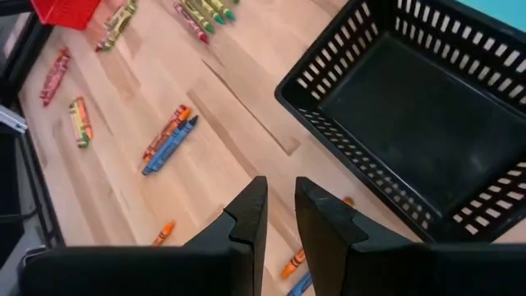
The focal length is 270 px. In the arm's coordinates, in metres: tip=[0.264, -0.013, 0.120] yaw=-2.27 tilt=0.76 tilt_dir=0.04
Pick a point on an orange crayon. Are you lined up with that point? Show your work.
Orange crayon: at (165, 233)
Spot straight below the gripper: (359, 192)
Offset right in the picture ≈ -0.214 m
Offset up in the picture ≈ -0.047 m
Picture right, in the arm's axes = (cos(yaw), sin(yaw)) = (cos(-2.27), sin(-2.27)) = (-0.644, -0.765)
Picture up, in the arm's axes = (-sin(yaw), cos(yaw)) = (0.765, -0.644)
Move = offset right × picture right + offset up × picture up = -0.214 × (-0.644, -0.765) + (-0.047) × (0.765, -0.644) = (0.102, 0.194) m
Goal = tip + move = (0.264, -0.013) + (0.102, 0.194) = (0.366, 0.181) m
Distance to move = √(0.102² + 0.194²) = 0.219 m
Lined up (within 0.02 m)? 0.219 ≥ 0.02, so no
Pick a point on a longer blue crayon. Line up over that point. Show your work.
Longer blue crayon: at (304, 284)
Spot straight below the gripper: (359, 192)
Offset right in the picture ≈ -0.047 m
Offset up in the picture ≈ -0.076 m
Picture right, in the arm's axes = (cos(yaw), sin(yaw)) = (cos(-2.27), sin(-2.27)) = (-0.644, -0.765)
Picture up, in the arm's axes = (-sin(yaw), cos(yaw)) = (0.765, -0.644)
Move = offset right × picture right + offset up × picture up = -0.047 × (-0.644, -0.765) + (-0.076) × (0.765, -0.644) = (-0.028, 0.085) m
Goal = tip + move = (0.264, -0.013) + (-0.028, 0.085) = (0.236, 0.072) m
Distance to move = √((-0.028)² + 0.085²) = 0.089 m
Lined up before the move (within 0.02 m)? 0.089 ≥ 0.02, so no
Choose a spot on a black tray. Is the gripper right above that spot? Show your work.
Black tray: at (403, 90)
Spot straight below the gripper: (359, 192)
Offset right in the picture ≈ 0.037 m
Offset up in the picture ≈ 0.078 m
Picture right, in the arm's axes = (cos(yaw), sin(yaw)) = (cos(-2.27), sin(-2.27)) = (-0.644, -0.765)
Picture up, in the arm's axes = (-sin(yaw), cos(yaw)) = (0.765, -0.644)
Move = offset right × picture right + offset up × picture up = 0.037 × (-0.644, -0.765) + 0.078 × (0.765, -0.644) = (0.036, -0.079) m
Goal = tip + move = (0.264, -0.013) + (0.036, -0.079) = (0.300, -0.092) m
Distance to move = √(0.036² + (-0.079)²) = 0.087 m
Lined up (within 0.02 m)? 0.087 ≥ 0.02, so no
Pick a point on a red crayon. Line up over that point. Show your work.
Red crayon: at (200, 33)
Spot straight below the gripper: (359, 192)
Offset right in the picture ≈ -0.169 m
Offset up in the picture ≈ 0.187 m
Picture right, in the arm's axes = (cos(yaw), sin(yaw)) = (cos(-2.27), sin(-2.27)) = (-0.644, -0.765)
Picture up, in the arm's axes = (-sin(yaw), cos(yaw)) = (0.765, -0.644)
Move = offset right × picture right + offset up × picture up = -0.169 × (-0.644, -0.765) + 0.187 × (0.765, -0.644) = (0.252, 0.009) m
Goal = tip + move = (0.264, -0.013) + (0.252, 0.009) = (0.516, -0.004) m
Distance to move = √(0.252² + 0.009²) = 0.252 m
Lined up before the move (within 0.02 m)? 0.252 ≥ 0.02, so no
